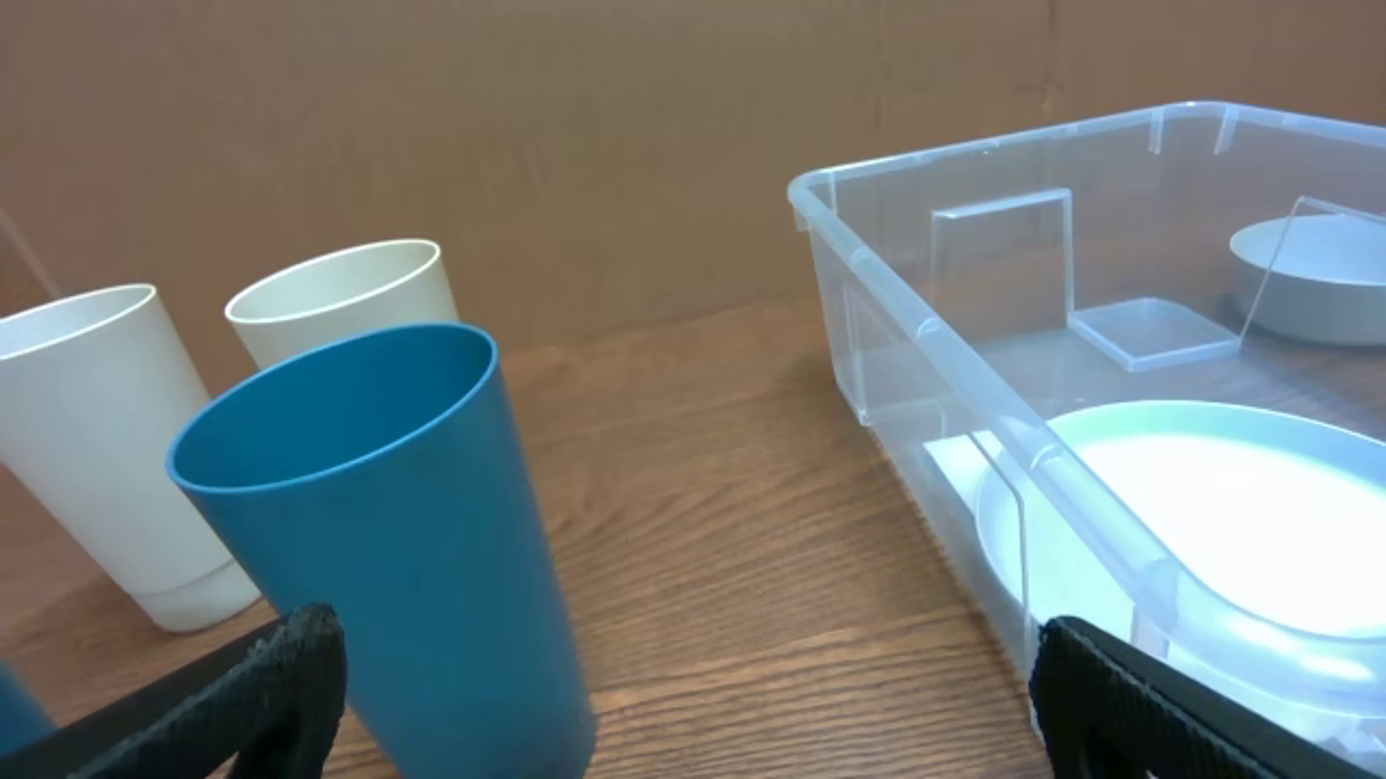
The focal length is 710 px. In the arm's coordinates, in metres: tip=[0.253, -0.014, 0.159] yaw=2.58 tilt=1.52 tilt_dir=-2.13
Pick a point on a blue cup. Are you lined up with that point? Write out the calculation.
Blue cup: at (371, 539)
Going straight down, the gripper lands: below the image
Error right in the image ≈ -0.085 m
Error up in the image ≈ 0.066 m
Image right, in the arm's axes = (cos(yaw), sin(yaw)) = (cos(2.58), sin(2.58)) = (-0.846, 0.533)
Image up, in the arm's axes = (-sin(yaw), cos(yaw)) = (-0.533, -0.846)
Move = error right · image right + error up · image up = -0.085 · (-0.846, 0.533) + 0.066 · (-0.533, -0.846) = (0.037, -0.101) m
New position = tip + move = (0.253, -0.014) + (0.037, -0.101) = (0.290, -0.115) m
Distance to move = √(0.037² + (-0.101)²) = 0.108 m
Lined up (within 0.02 m)? 0.108 ≥ 0.02, so no
